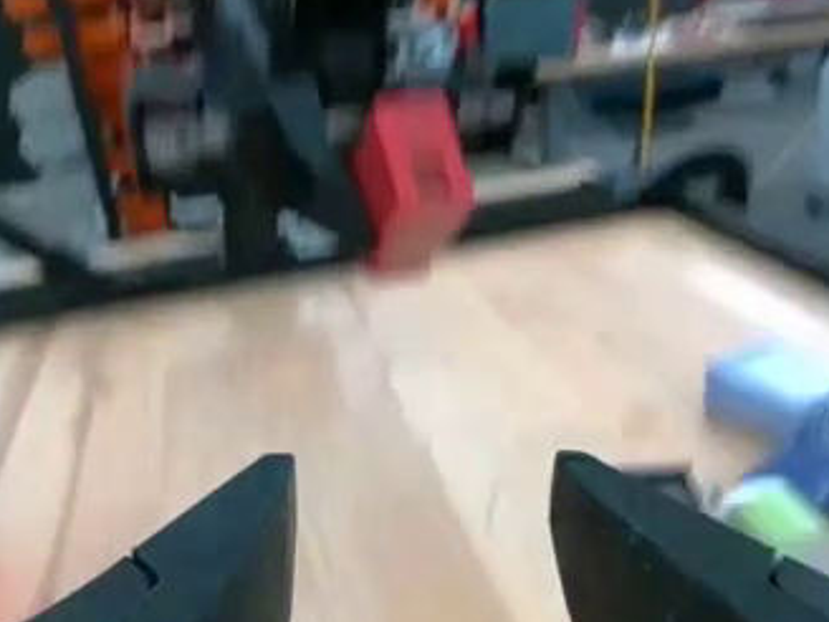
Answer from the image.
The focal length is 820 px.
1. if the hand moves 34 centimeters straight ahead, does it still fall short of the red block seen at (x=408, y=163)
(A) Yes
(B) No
B
